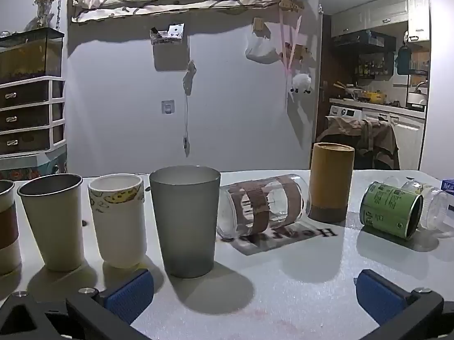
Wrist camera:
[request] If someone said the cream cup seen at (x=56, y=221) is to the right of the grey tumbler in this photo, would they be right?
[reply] no
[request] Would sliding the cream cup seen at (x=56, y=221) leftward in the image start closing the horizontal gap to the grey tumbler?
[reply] no
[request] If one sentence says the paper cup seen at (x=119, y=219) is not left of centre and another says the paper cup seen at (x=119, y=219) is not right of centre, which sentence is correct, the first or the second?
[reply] the second
